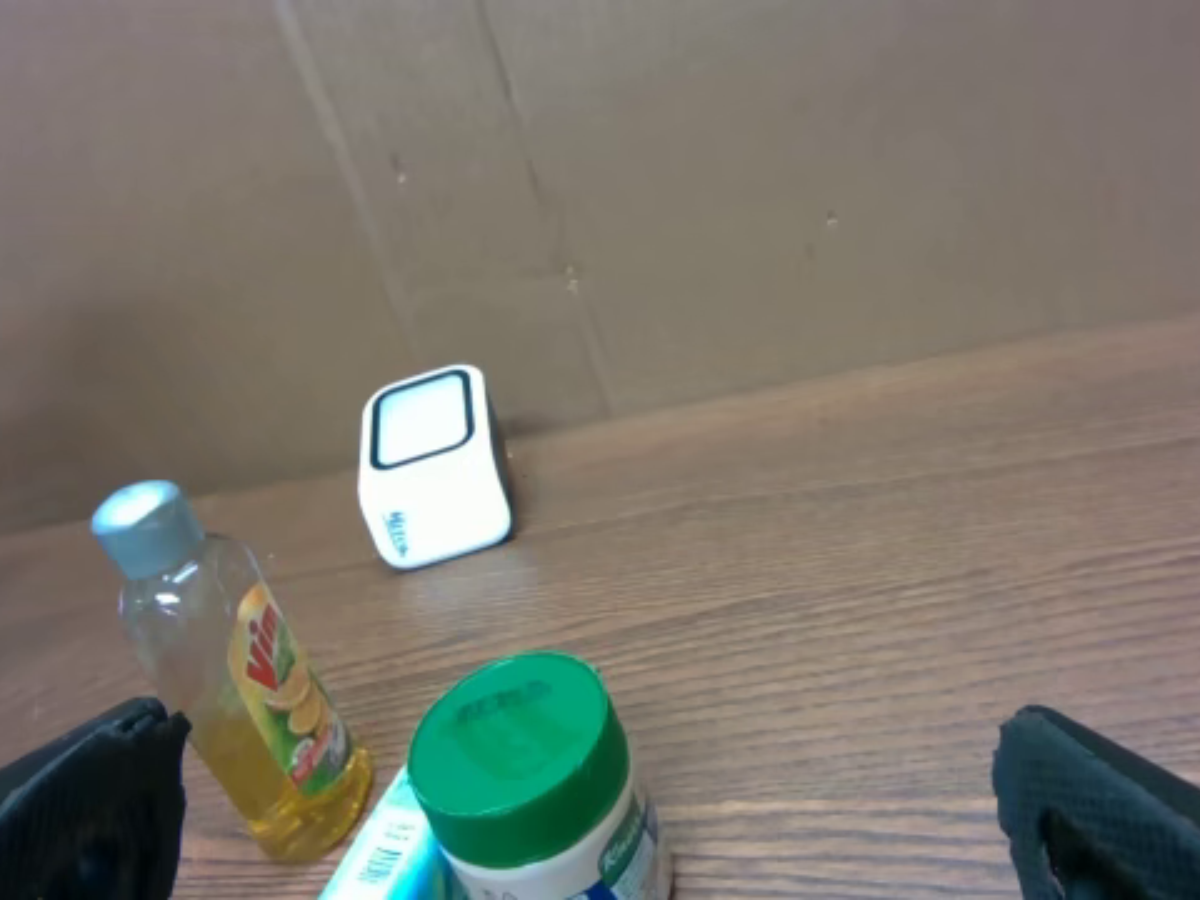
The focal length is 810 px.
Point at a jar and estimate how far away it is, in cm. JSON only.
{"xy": [521, 763], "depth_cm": 23.7}
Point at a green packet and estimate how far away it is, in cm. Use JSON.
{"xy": [381, 851], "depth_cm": 26.4}
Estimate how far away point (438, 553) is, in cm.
52.2
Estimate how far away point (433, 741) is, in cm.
25.5
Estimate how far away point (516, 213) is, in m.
0.60
